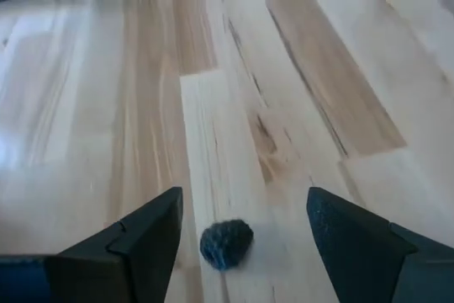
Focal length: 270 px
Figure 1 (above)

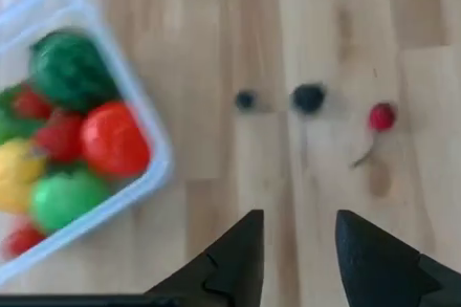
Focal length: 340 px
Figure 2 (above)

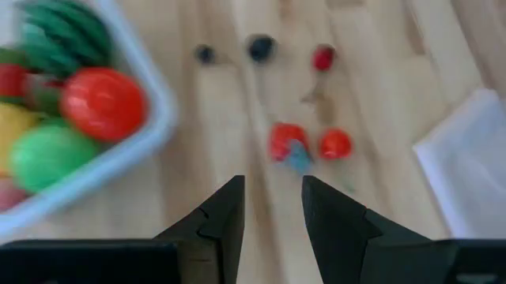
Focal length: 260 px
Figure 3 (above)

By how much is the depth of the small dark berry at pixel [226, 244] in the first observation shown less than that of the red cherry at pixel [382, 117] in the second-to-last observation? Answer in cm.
13.1 cm

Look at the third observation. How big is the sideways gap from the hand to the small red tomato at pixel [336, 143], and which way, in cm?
Right: 5.5 cm

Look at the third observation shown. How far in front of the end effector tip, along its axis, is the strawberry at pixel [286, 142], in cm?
9.2 cm

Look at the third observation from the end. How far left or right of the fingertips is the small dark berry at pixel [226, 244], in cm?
Left: 1.0 cm

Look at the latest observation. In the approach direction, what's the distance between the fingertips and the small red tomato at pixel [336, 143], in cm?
9.8 cm

